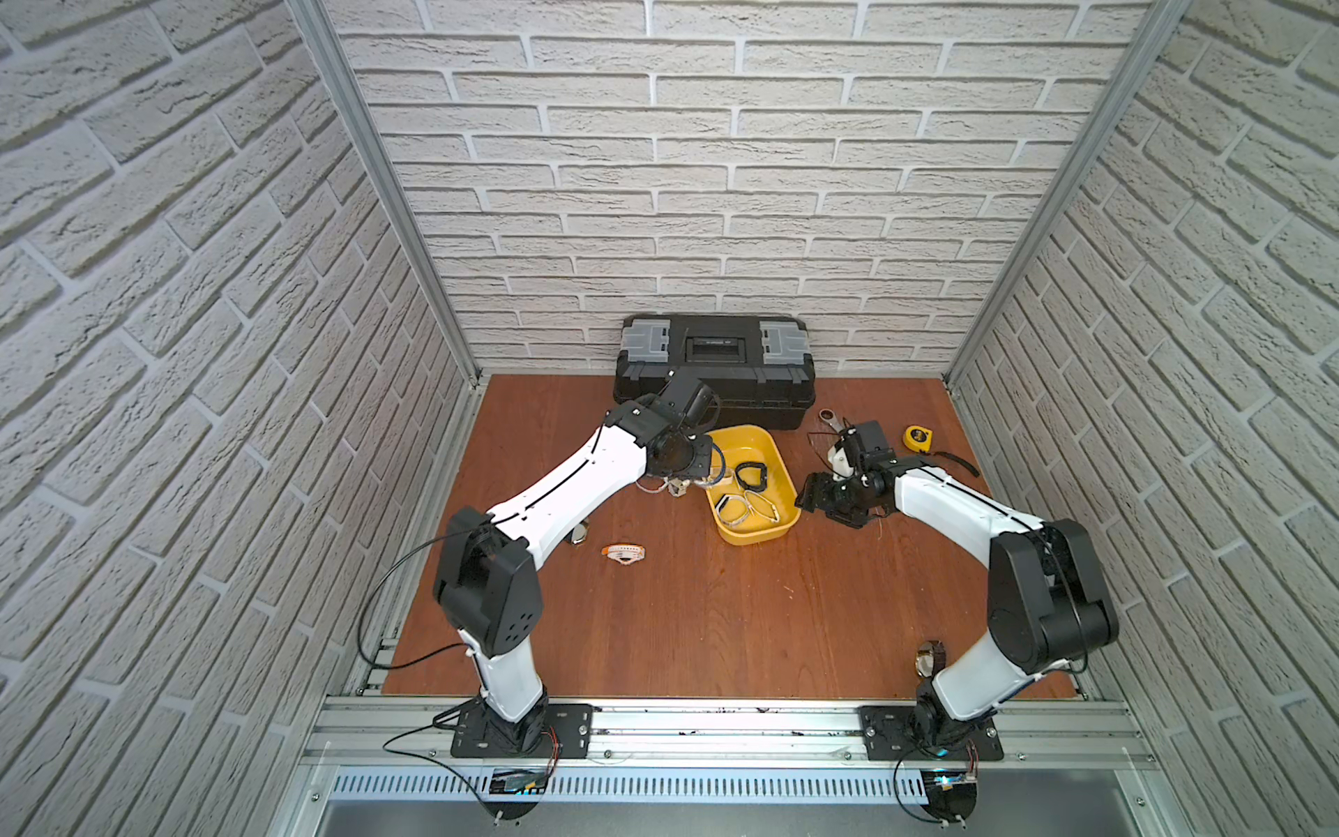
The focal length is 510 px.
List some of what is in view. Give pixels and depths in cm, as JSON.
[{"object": "yellow tape measure", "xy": [920, 439], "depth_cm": 108.5}]
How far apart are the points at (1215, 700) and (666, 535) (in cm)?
79.9
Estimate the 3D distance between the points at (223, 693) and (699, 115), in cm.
102.9
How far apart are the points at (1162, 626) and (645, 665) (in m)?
0.76
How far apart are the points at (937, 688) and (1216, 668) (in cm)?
35.2
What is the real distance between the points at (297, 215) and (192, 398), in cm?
30.1
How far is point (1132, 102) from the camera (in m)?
0.77
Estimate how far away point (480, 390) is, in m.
1.23
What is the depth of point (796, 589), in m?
0.91
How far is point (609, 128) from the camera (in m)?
0.84
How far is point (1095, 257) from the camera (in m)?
0.84
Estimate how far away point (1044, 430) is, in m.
0.95
